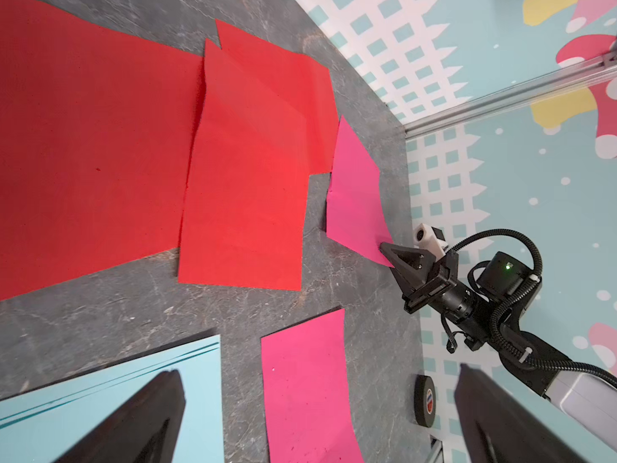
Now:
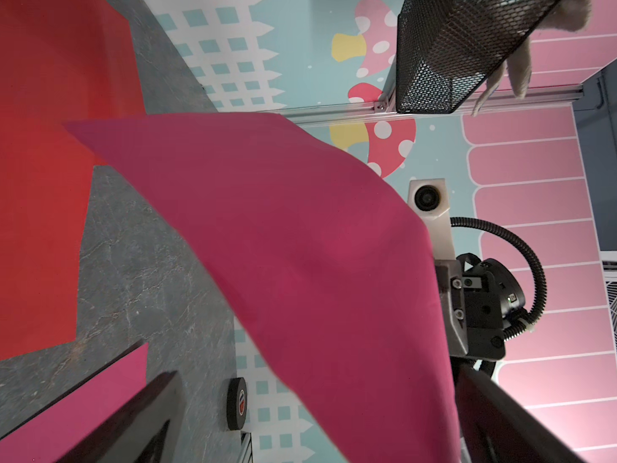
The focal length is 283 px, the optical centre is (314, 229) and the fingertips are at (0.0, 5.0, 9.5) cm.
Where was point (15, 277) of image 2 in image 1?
[272, 242]
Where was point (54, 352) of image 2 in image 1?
[290, 294]
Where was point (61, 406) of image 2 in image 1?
[293, 330]
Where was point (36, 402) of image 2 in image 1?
[282, 322]
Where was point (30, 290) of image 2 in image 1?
[278, 251]
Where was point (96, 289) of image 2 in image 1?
[312, 260]
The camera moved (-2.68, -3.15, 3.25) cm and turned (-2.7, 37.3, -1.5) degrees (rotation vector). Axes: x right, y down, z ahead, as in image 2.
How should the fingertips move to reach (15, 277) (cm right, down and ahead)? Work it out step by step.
Same point in image 1: (272, 242)
Lens distortion: small
Without the rotation = (272, 242) rotated by (2.7, -37.3, 1.5) degrees = (23, 226)
Shift in y = 226 - 277 = -51 px
Pixels from centre = 226 - 229 = -3 px
Depth = (focal length × move down - pixels from centre × move ahead) / shift = (283 × (-3.15) - (-3) × 3.25) / (-51) = (-891.45 - (-9.75)) / (-51) = -881.7 / (-51) = 17.3 cm
Right of the camera ≈ -18.4 cm
Down from the camera ≈ 2.8 cm
Offset = (right, down, depth) - fingertips = (-18.4, 2.8, 17.3) - (0.0, 5.0, 9.5) = (-18.4, -2.2, 7.8) cm
Is that point where the fingertips would close? no
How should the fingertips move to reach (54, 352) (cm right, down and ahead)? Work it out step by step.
Same point in image 1: (290, 294)
Lens distortion: small
Without the rotation = (290, 294) rotated by (2.7, -37.3, 1.5) degrees = (57, 295)
Shift in y = 295 - 352 = -57 px
Pixels from centre = 295 - 229 = 66 px
Depth = (focal length × move down - pixels from centre × move ahead) / shift = (283 × (-3.15) - 66 × 3.25) / (-57) = (-891.45 - 214.5) / (-57) = -1105.95 / (-57) = 19.4 cm
Right of the camera ≈ -17.9 cm
Down from the camera ≈ 7.9 cm
Offset = (right, down, depth) - fingertips = (-17.9, 7.9, 19.4) - (0.0, 5.0, 9.5) = (-17.9, 2.9, 9.9) cm
Is that point where the fingertips would close? no
